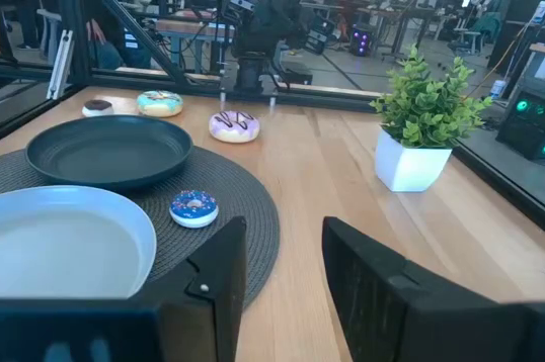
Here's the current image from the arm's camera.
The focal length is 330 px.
- left/right shift for the tiny blue-iced donut seen at (192, 208): Left 3 inches.
- L/R of the small sprinkled donut seen at (233, 124) w.r.t. gripper: Left.
- the tiny blue-iced donut seen at (192, 208) depth estimate: 13 inches.
- distance camera to the small sprinkled donut seen at (233, 124): 21 inches.
